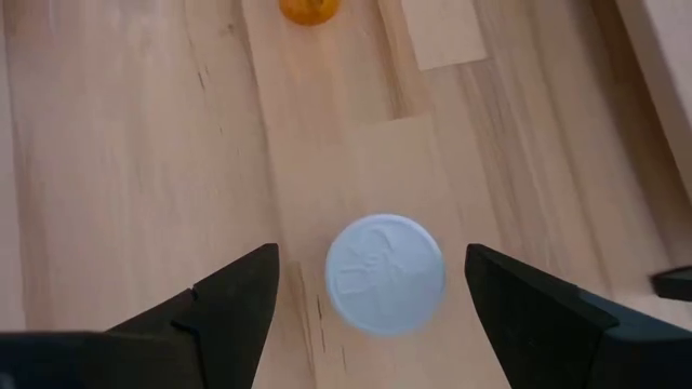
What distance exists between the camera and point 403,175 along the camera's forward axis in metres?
0.19

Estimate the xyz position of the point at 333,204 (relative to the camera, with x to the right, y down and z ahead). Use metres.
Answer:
(-0.005, 0.004, 0.191)

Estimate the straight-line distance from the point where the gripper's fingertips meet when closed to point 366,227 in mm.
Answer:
10

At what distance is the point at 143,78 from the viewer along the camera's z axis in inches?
7.92

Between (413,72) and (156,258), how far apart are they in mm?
176

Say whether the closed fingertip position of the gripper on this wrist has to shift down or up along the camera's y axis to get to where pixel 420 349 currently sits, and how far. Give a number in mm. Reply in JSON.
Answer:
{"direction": "down", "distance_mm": 60}

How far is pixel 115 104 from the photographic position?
0.20 metres

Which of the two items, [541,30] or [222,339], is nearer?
[222,339]

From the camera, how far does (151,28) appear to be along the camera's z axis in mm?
206

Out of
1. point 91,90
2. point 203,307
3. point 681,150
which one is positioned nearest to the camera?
point 203,307

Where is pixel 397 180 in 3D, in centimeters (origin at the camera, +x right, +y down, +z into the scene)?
(3.0, -0.9, 19.4)

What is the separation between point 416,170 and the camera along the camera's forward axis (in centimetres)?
19.5

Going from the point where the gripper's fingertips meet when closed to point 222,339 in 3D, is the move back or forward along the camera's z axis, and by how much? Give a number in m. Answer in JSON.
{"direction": "back", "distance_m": 0.041}

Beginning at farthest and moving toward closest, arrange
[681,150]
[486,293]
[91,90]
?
[91,90] > [681,150] > [486,293]

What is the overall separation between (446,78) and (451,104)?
16 millimetres

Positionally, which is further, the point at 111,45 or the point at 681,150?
the point at 111,45

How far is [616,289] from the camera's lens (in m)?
0.19

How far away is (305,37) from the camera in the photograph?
20.7cm

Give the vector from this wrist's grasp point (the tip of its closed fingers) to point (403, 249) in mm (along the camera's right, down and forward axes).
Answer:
(9, -2, 2)

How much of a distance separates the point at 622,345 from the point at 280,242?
6.05 inches

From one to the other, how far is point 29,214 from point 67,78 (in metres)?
0.08

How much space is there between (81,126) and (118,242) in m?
0.07

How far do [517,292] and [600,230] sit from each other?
0.15 metres

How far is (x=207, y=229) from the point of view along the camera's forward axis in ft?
0.62

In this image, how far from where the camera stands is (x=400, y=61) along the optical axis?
0.20 meters

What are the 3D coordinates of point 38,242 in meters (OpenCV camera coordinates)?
(-0.162, 0.024, 0.185)

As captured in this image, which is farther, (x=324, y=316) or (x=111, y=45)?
(x=111, y=45)
